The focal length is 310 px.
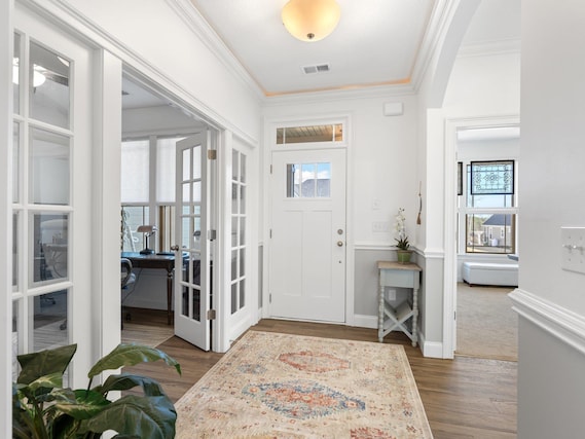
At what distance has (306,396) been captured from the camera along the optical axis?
2.10 meters

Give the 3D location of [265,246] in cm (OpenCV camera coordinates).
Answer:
(-32, 33, 374)

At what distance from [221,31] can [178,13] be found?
46 centimetres

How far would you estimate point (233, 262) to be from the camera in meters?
3.17

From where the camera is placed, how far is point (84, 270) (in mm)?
1487

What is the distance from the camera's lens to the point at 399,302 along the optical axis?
3439 millimetres

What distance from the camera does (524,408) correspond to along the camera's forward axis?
1.01 m

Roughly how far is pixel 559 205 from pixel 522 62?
1.71 feet

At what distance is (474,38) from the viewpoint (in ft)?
8.24

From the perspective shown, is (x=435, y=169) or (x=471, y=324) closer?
(x=435, y=169)

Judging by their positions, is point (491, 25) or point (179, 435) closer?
point (179, 435)

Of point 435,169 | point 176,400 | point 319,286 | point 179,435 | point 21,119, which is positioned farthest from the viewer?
point 319,286

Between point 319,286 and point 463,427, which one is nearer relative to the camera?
point 463,427

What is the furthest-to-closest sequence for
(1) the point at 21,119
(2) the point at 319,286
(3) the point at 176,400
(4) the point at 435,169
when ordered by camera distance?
(2) the point at 319,286 > (4) the point at 435,169 > (3) the point at 176,400 > (1) the point at 21,119

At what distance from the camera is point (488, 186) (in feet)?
21.1

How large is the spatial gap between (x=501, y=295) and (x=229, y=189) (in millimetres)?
4894

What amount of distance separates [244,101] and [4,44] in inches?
106

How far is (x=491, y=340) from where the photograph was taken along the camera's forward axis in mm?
3120

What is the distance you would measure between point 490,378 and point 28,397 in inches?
111

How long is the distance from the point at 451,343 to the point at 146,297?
3.71 meters

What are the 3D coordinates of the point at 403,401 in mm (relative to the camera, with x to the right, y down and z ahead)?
(742, 1217, 2042)

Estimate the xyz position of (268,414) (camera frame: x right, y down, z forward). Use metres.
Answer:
(-0.15, 1.20, 1.90)

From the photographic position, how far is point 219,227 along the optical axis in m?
2.84
